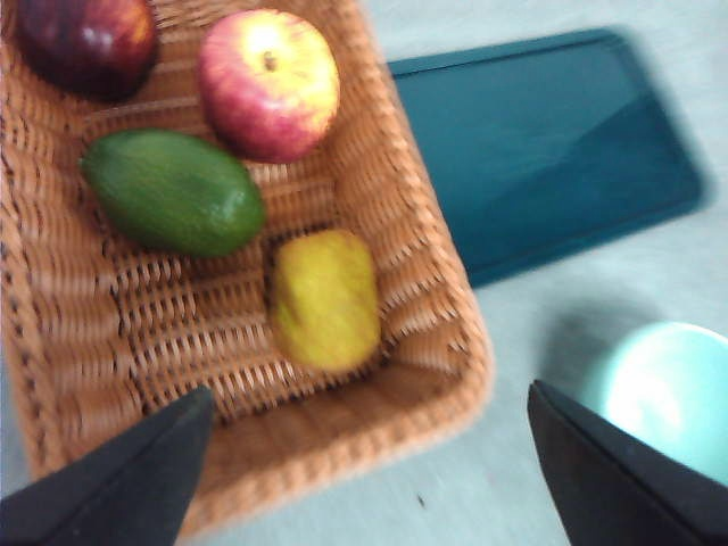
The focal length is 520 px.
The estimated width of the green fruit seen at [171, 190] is 2.2 inches.
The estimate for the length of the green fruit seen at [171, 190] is 3.2 inches.
